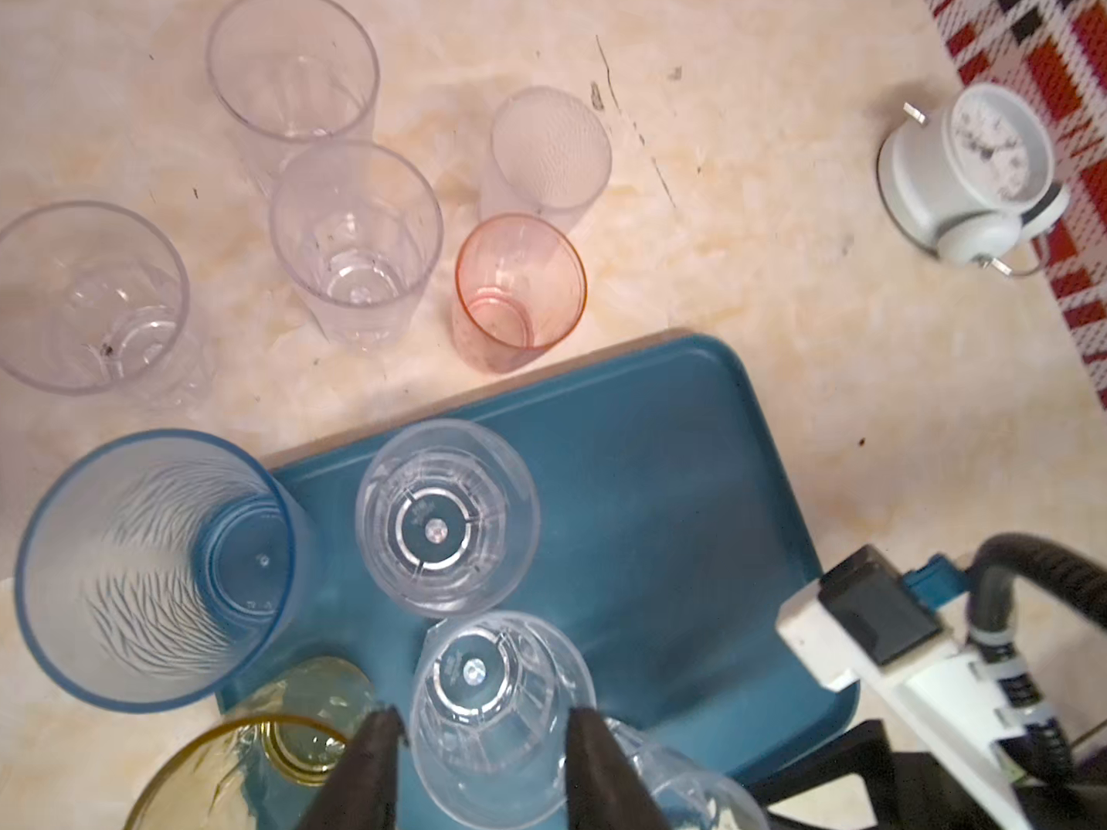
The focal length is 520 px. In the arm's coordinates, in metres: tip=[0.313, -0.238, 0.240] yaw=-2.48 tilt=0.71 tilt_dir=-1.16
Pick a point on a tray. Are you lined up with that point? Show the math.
Tray: pixel (674, 559)
Going straight down, the gripper lands at: (399, 617)
Offset right in the picture ≈ 0.186 m
Offset up in the picture ≈ 0.032 m
Picture right, in the arm's axes = (cos(yaw), sin(yaw)) = (cos(-2.48), sin(-2.48)) = (-0.789, -0.614)
Picture up, in the arm's axes = (-sin(yaw), cos(yaw)) = (0.614, -0.789)
Move = offset right · picture right + offset up · picture up = 0.186 · (-0.789, -0.614) + 0.032 · (0.614, -0.789) = (-0.127, -0.139) m
New position = tip + move = (0.313, -0.238) + (-0.127, -0.139) = (0.186, -0.377) m
Distance to move = √((-0.127)² + (-0.139)²) = 0.188 m
Lined up (within 0.02 m)? 0.188 ≥ 0.02, so no
